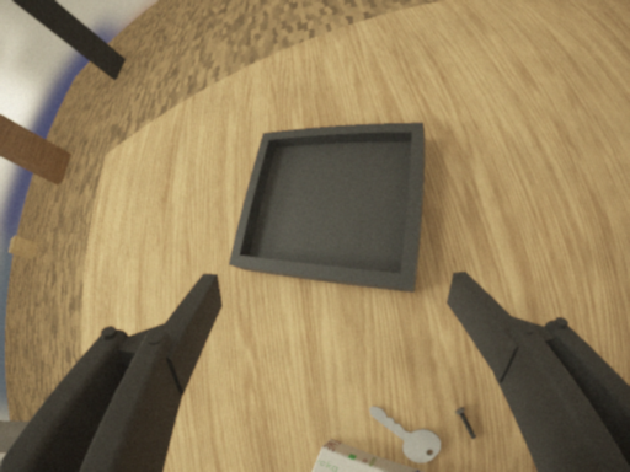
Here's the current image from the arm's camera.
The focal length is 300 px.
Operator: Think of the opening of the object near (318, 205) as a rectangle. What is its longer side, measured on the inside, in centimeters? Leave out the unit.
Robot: 9.9
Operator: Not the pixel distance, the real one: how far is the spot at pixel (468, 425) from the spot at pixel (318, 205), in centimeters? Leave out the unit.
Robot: 15.5
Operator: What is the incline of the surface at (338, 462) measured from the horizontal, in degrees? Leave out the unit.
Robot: 1
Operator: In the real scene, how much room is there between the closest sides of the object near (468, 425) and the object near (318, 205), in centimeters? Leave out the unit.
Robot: 6.9
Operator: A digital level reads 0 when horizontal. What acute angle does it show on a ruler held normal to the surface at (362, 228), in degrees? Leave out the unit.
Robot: 90
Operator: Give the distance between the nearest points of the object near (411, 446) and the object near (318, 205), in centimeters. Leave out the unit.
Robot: 6.5
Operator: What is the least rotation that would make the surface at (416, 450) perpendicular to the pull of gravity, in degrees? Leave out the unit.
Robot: 0
